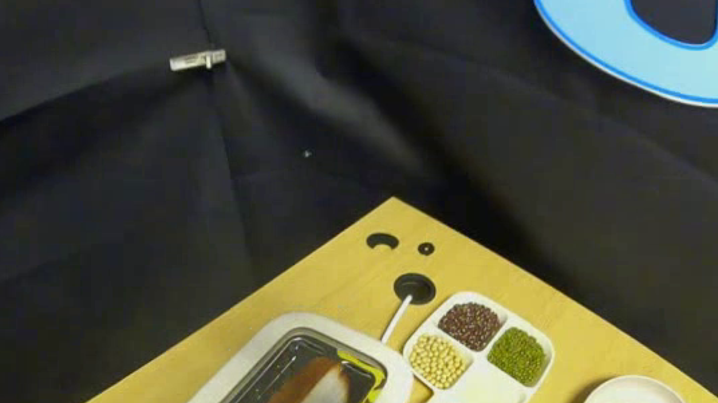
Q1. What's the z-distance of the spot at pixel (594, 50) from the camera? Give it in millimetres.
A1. 452

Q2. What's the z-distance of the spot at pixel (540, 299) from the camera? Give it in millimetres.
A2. 585

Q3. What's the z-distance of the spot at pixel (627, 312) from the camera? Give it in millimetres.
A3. 570

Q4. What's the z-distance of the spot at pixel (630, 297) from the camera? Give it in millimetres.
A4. 560

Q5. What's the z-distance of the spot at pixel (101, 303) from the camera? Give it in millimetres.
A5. 786

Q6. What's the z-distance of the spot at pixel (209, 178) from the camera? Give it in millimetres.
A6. 919

